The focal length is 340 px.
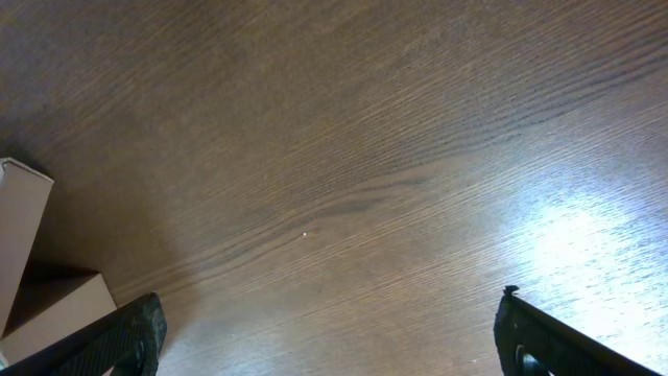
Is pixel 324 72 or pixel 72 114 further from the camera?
pixel 72 114

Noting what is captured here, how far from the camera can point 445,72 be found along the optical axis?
24.6 cm

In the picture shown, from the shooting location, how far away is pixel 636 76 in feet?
0.756

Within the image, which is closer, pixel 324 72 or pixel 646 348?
pixel 324 72

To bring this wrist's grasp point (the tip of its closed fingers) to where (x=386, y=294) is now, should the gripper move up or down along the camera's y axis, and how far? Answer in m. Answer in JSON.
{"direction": "down", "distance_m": 0.062}

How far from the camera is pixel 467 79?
0.245m

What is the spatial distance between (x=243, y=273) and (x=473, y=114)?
0.796 ft

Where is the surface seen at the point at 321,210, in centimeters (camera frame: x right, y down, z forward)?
(-0.8, 2.0, 29.1)

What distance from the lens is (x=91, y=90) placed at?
287 millimetres

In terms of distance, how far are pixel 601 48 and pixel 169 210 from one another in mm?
362

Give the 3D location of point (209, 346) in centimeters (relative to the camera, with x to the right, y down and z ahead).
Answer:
(-12.8, 16.8, 35.4)

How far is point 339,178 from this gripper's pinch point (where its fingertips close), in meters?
0.190

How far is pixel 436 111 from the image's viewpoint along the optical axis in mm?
254

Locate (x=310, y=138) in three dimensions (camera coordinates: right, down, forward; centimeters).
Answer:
(-1.6, -3.9, 27.4)

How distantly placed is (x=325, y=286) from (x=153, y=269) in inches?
6.76

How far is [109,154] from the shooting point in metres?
0.302

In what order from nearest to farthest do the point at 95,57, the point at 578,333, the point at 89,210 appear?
the point at 578,333 → the point at 95,57 → the point at 89,210

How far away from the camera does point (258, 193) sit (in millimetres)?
294

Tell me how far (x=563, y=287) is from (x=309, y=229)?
8.67 inches

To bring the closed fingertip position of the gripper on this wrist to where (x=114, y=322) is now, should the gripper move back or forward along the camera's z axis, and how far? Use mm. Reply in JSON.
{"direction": "back", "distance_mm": 20}

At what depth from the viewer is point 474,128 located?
25.5 centimetres

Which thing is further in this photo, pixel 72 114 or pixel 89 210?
pixel 89 210

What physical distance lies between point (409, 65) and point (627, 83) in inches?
5.89

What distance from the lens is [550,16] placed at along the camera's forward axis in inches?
8.92

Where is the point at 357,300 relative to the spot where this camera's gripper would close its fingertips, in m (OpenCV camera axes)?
(0.025, 0.070, 0.218)

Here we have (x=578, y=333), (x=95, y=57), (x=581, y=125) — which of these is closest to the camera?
(x=578, y=333)

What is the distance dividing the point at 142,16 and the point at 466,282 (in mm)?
344
